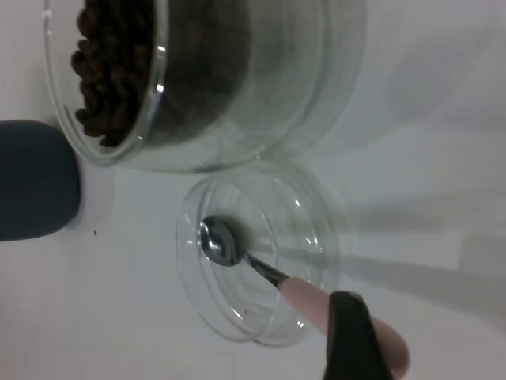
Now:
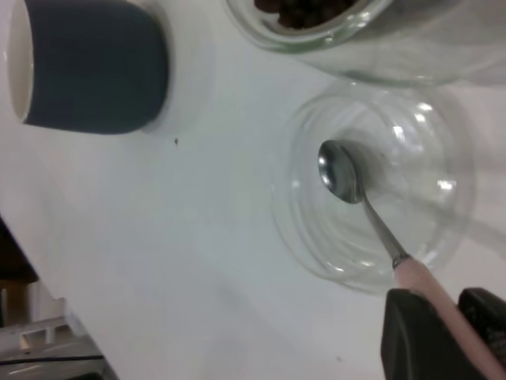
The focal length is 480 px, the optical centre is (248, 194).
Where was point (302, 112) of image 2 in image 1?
[191, 192]
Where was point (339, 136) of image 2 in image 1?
[222, 209]
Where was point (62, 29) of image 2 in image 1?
out of view
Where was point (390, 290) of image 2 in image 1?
on the gripper
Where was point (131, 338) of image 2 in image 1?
out of view
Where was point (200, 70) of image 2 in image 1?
[106, 167]
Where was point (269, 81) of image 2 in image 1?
[162, 170]
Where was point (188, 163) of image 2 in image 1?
[110, 252]
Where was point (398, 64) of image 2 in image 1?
[251, 145]
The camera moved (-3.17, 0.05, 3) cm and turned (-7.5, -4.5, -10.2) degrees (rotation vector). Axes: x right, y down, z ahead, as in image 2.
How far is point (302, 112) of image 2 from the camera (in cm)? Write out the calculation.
Same point in image 1: (191, 192)
Lens distortion: small
With the camera's turn undone = (191, 192) rotated by (7.5, 4.5, 10.2) degrees = (235, 122)
Disparity in x = 235 - 302 = -67 px
Pixels from centre = 235 - 248 = -13 px
Depth = (focal length · move right - pixels from centre · move ahead) / disparity = (480 · (-3.17) - (-13) · 3) / (-67) = (-1521.6 - (-39)) / (-67) = -1482.6 / (-67) = 22.1 cm
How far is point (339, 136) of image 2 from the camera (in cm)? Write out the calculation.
Same point in image 1: (222, 209)
Lens distortion: small
With the camera's turn undone = (222, 209) rotated by (7.5, 4.5, 10.2) degrees = (263, 145)
Disparity in x = 263 - 339 = -76 px
Pixels from centre = 263 - 248 = 15 px
Depth = (focal length · move right - pixels from centre · move ahead) / disparity = (480 · (-3.17) - 15 · 3) / (-76) = (-1521.6 - 45) / (-76) = -1566.6 / (-76) = 20.6 cm
